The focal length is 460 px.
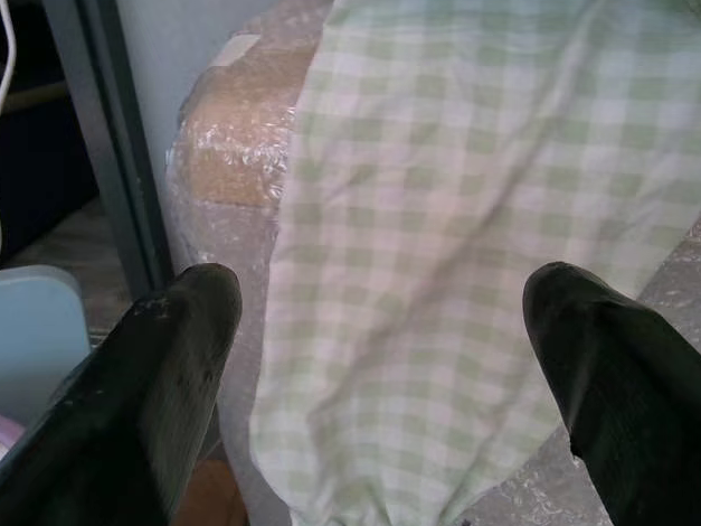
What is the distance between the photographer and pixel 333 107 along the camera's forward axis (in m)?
0.228

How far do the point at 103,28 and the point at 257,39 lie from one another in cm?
57.3

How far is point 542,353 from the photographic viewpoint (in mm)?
95

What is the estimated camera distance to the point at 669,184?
20.5 cm

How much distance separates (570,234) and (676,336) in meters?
0.162

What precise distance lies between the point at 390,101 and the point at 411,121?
0.014m

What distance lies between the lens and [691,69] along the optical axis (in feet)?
0.658

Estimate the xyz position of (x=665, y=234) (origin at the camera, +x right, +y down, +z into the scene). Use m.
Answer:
(0.151, -0.014, 0.212)

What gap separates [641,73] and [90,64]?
2.541 ft

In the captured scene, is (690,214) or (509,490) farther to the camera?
(509,490)

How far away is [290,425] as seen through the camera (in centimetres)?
29.2

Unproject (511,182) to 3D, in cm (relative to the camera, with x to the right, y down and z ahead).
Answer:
(7.7, -3.8, 21.5)

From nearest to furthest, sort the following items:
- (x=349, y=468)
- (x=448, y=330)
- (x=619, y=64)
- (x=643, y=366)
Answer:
1. (x=643, y=366)
2. (x=619, y=64)
3. (x=448, y=330)
4. (x=349, y=468)

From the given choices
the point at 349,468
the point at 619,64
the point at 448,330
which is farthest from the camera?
the point at 349,468

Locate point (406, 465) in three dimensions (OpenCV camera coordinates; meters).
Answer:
(0.035, 0.128, 0.283)

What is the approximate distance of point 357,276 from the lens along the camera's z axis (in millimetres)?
250

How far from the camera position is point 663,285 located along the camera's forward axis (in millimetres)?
222

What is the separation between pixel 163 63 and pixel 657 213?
775 millimetres

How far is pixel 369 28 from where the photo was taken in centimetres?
22.5

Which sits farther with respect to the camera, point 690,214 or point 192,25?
point 192,25

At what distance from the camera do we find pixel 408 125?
0.720ft

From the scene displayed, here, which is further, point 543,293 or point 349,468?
point 349,468

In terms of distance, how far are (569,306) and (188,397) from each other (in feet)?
0.228
